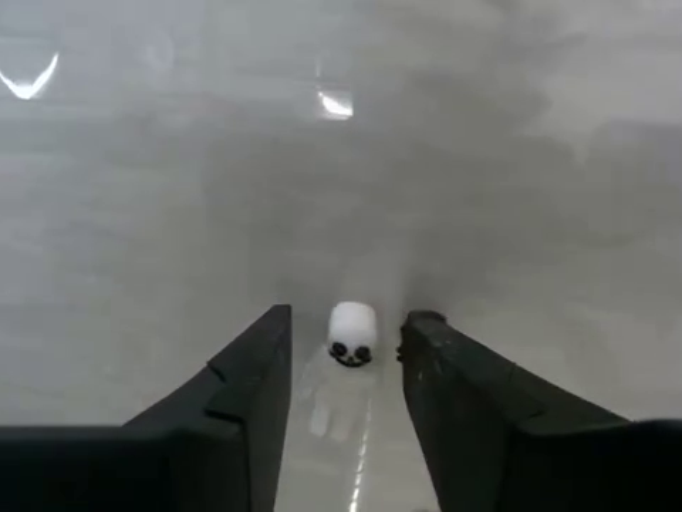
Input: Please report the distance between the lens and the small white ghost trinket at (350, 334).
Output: around 10.4 cm
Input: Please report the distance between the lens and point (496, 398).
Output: around 6.8 cm
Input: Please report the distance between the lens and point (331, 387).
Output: around 12.4 cm
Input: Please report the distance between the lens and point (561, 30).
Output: around 8.2 cm
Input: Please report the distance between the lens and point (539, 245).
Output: around 9.9 cm
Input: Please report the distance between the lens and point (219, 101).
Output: around 9.5 cm
